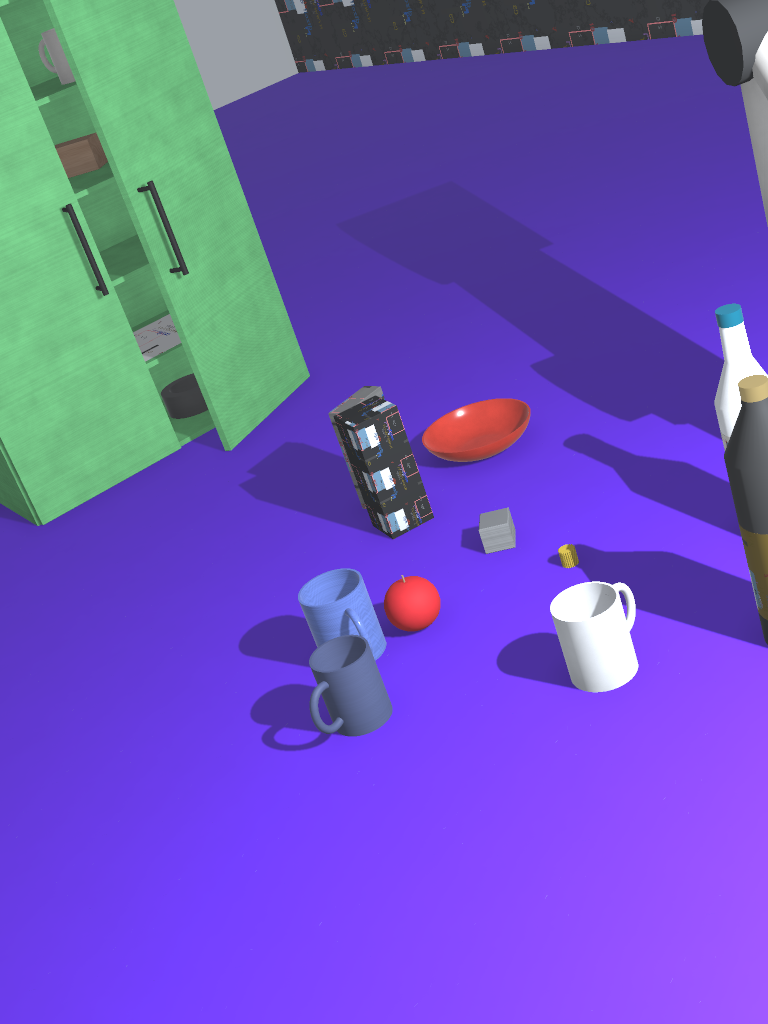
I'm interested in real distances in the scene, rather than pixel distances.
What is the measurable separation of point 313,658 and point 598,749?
358mm

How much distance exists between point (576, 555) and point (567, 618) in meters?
0.23

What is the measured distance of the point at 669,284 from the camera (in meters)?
2.56

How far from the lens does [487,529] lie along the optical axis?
1.86 metres

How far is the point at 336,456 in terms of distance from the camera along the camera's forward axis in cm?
233.9

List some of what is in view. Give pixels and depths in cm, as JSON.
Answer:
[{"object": "gear", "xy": [568, 556], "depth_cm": 177.4}, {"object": "mug", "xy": [342, 611], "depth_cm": 168.8}]

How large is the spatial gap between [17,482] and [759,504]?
1.48m

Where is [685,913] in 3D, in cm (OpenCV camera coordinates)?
(26.8, 35.7, 120.9)

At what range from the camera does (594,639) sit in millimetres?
1496

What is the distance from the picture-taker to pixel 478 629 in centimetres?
172.1

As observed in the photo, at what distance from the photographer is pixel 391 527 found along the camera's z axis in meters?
2.00

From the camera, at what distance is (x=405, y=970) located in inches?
49.34

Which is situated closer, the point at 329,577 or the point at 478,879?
the point at 478,879

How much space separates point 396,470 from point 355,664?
478 millimetres

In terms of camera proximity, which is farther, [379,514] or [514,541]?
[379,514]

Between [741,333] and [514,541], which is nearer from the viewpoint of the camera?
[741,333]

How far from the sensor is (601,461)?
2018 mm

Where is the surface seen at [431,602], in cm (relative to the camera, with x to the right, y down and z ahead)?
(6.0, 11.5, 173.2)
